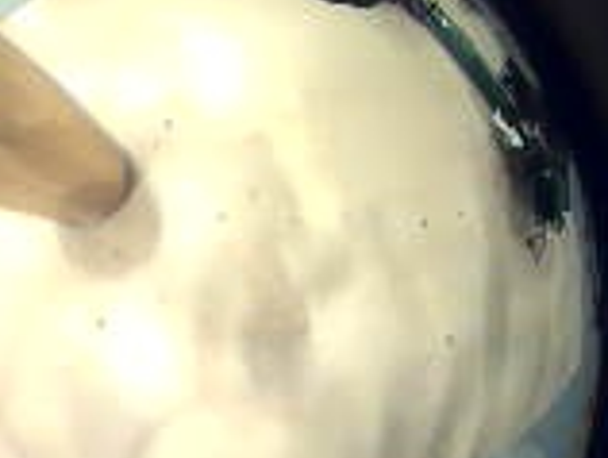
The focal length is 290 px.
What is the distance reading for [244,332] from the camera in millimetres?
270

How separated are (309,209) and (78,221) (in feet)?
0.703

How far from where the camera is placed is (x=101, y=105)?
27.1 centimetres

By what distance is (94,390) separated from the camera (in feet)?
0.711

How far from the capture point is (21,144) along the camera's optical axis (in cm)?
9.9

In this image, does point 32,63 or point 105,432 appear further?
point 105,432

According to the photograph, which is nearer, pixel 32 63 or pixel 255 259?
pixel 32 63

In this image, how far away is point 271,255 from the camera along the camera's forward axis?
0.286 m

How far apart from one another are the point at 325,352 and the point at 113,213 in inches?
9.55

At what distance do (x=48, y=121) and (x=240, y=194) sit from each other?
0.186 metres

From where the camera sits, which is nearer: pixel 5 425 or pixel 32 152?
pixel 32 152

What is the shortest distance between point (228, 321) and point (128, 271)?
10.9cm

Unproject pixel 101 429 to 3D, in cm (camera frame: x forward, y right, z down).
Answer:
(21.2, -18.5, 21.6)

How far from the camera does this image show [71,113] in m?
0.143

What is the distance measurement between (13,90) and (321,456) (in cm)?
38.4

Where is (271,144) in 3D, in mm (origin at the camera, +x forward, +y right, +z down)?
(305, -25, -79)

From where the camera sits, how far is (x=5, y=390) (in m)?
0.176

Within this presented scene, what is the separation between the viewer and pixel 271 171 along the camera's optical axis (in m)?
0.299

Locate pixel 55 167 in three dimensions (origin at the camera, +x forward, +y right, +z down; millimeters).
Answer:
(133, -132, -48)

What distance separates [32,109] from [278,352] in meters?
0.271

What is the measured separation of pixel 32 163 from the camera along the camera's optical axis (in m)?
0.112
